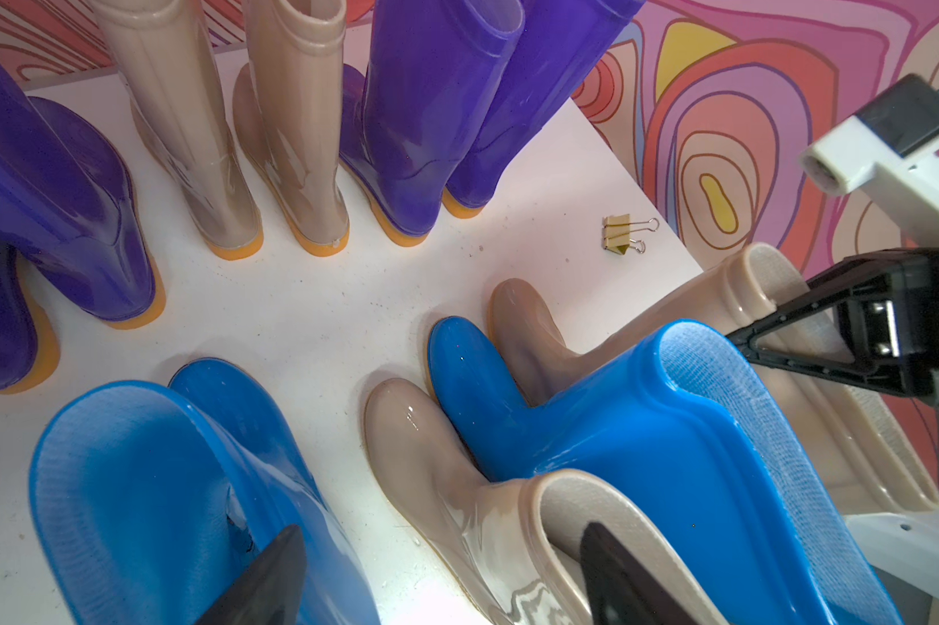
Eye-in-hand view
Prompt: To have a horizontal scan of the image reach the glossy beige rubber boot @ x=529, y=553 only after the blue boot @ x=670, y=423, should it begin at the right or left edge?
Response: Right

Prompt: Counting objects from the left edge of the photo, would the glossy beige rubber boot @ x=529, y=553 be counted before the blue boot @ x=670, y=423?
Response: Yes

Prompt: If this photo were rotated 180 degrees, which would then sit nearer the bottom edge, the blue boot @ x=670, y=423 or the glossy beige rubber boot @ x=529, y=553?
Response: The blue boot

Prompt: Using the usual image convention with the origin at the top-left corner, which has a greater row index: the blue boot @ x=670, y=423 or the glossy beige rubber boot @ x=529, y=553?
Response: The glossy beige rubber boot

